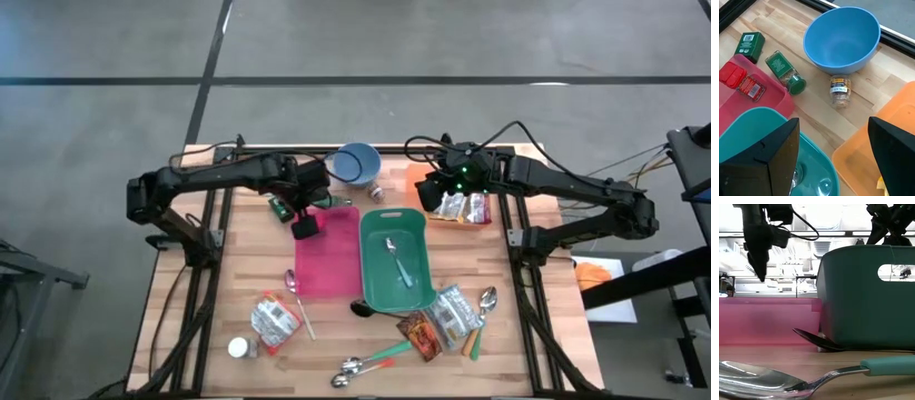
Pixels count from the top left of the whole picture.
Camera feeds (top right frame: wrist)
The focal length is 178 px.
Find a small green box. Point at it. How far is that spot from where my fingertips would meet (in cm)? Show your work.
Where the fingertips would meet: at (838, 127), depth ≈ 10.9 cm
Small green box: at (748, 44), depth ≈ 46.1 cm
Ahead = object depth - fingertip depth = 46.1 - 10.9 = 35.2 cm
Right of the fingertips ≈ -20.0 cm
Down from the fingertips ≈ -15.7 cm
Total distance = √(ahead² + right² + down²) = √(35.2² + (-20.0)² + (-15.7)²) = 43.4 cm
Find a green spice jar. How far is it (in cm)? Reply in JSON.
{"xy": [784, 71], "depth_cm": 37.9}
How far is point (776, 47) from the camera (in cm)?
47.4
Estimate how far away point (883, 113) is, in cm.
29.9
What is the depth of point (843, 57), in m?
0.391
